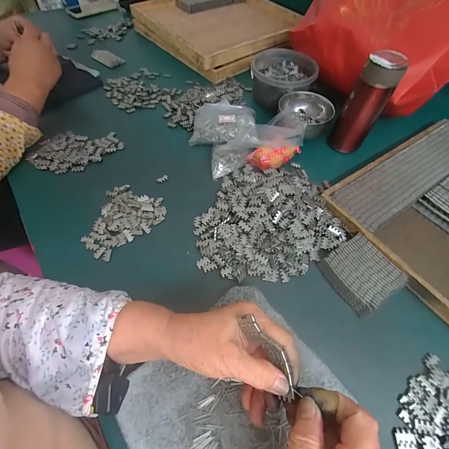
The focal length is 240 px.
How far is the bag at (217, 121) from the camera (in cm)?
49.6
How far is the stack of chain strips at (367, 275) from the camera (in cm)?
33.6
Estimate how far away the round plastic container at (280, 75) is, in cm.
54.3
